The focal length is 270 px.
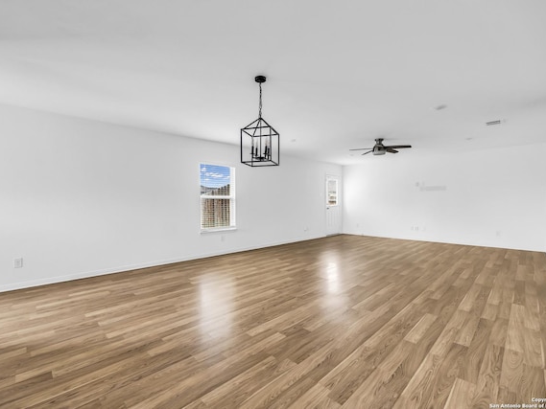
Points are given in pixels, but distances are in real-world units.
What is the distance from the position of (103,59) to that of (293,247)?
5467 mm

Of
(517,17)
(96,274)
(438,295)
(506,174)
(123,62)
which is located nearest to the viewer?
(517,17)

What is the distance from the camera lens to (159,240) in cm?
490

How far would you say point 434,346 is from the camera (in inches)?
86.4

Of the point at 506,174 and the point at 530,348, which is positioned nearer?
the point at 530,348

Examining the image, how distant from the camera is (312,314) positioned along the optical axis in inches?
109

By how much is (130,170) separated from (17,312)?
2.51 metres

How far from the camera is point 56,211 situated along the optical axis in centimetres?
383

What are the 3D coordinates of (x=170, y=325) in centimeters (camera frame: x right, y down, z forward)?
(-99, 116, 253)

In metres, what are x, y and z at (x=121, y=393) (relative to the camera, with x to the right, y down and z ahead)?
(-0.94, 1.18, 1.62)

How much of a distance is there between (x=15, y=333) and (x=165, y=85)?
9.26ft

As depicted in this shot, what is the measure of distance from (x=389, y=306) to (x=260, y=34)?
296 centimetres

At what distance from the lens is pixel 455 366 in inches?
76.1

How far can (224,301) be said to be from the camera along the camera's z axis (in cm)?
314

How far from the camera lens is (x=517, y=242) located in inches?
254

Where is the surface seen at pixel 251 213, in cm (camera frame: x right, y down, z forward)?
(-53, 21, 650)

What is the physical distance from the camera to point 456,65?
2.60 metres

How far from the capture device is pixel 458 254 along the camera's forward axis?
589 centimetres

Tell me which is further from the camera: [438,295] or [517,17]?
[438,295]

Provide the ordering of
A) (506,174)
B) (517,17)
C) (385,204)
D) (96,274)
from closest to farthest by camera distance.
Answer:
(517,17) < (96,274) < (506,174) < (385,204)

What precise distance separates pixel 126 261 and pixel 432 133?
6066mm

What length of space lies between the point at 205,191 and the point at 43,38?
375cm

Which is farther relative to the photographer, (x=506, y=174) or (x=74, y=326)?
(x=506, y=174)
